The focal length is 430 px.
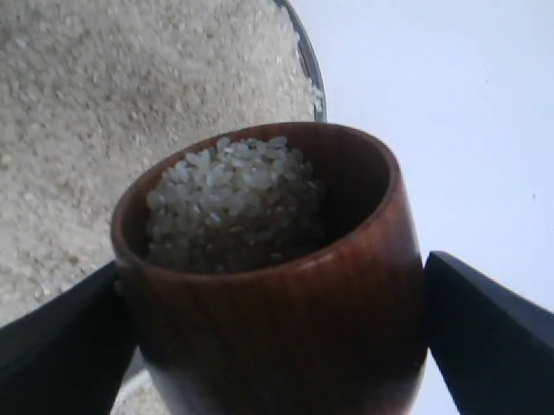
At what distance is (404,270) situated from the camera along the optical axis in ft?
0.295

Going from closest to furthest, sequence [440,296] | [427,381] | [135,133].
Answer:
[440,296] < [135,133] < [427,381]

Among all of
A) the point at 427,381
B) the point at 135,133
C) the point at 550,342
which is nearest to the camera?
the point at 550,342

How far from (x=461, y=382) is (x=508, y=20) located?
0.351m

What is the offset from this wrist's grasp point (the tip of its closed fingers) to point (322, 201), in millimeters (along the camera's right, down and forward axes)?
(12, -30, 7)

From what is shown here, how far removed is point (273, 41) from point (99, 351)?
190 millimetres

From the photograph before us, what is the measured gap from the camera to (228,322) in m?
0.075

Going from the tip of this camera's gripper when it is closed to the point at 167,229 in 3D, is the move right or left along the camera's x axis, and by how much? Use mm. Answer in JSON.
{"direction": "left", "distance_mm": 29}

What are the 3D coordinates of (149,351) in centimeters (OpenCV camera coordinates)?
(-2.7, 3.4, 9.1)

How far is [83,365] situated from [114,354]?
0.048ft

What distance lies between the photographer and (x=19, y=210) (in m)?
0.192

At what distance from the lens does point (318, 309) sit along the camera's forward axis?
0.076 m

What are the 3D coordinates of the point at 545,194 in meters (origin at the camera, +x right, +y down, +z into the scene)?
(0.226, 0.004, 0.361)

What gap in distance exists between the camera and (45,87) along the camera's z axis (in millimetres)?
200

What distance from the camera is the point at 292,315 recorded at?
0.246ft

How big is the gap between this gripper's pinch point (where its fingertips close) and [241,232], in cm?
2.7

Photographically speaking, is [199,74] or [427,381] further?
[427,381]

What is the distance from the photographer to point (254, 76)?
23.4cm

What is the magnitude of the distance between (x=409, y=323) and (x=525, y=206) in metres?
0.312

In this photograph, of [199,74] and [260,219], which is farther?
[199,74]

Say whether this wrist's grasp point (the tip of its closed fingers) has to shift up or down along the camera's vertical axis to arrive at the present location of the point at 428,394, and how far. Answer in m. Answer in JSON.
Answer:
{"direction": "down", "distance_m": 0.107}

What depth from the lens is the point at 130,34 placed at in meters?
0.215

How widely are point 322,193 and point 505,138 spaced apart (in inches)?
11.17

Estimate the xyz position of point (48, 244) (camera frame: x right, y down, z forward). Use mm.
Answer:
(-102, 24, 193)

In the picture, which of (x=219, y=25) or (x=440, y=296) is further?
(x=219, y=25)

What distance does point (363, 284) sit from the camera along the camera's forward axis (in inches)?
3.16

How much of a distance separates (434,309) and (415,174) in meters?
0.220
